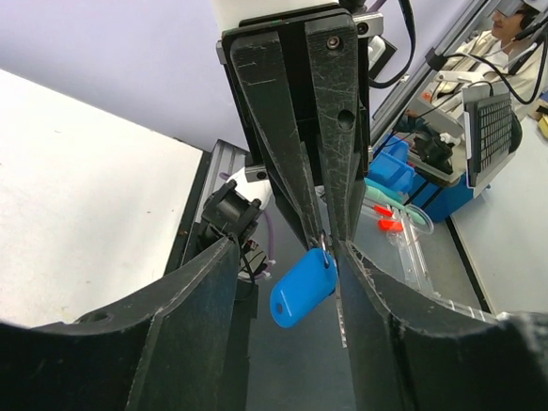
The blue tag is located 2.6 cm from the end effector's fingertips.
